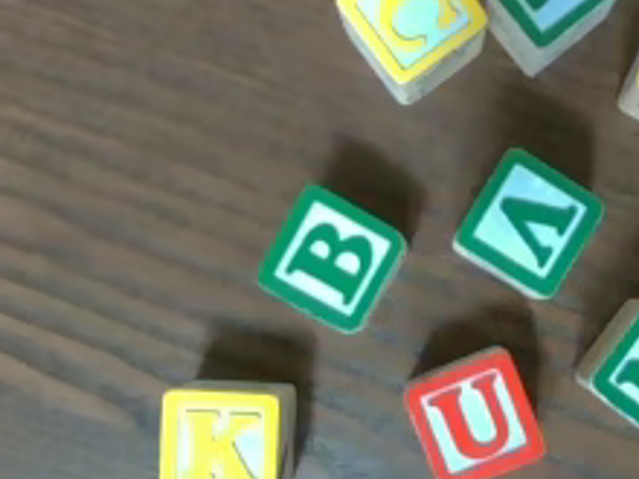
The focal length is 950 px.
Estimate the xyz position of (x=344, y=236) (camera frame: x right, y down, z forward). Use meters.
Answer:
(0.007, 0.000, 0.250)

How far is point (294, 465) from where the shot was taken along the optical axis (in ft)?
0.909

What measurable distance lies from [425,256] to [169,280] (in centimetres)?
7.4

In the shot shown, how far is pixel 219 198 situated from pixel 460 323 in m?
0.079

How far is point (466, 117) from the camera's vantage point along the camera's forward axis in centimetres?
27.9

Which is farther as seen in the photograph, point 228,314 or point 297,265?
point 228,314

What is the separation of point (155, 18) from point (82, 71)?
0.026 m

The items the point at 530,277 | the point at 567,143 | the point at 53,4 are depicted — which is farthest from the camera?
the point at 53,4

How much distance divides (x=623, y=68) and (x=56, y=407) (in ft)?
0.632

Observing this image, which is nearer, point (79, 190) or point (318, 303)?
point (318, 303)

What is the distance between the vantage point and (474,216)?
0.806ft

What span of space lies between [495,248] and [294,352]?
71 millimetres

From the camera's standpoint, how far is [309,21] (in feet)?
0.939

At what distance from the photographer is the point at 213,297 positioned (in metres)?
0.284

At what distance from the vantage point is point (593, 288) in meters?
0.270

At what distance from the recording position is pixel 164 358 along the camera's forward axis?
0.285 meters

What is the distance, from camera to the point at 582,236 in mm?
242

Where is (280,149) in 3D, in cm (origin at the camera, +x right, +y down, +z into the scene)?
(-1.0, -2.5, 28.5)

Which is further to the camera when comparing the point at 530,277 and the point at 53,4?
the point at 53,4

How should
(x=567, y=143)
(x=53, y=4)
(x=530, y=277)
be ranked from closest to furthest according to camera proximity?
(x=530, y=277), (x=567, y=143), (x=53, y=4)

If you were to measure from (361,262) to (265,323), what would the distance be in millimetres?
46

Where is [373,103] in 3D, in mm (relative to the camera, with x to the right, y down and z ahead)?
(17, -39, 282)

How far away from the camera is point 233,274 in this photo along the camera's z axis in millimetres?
284
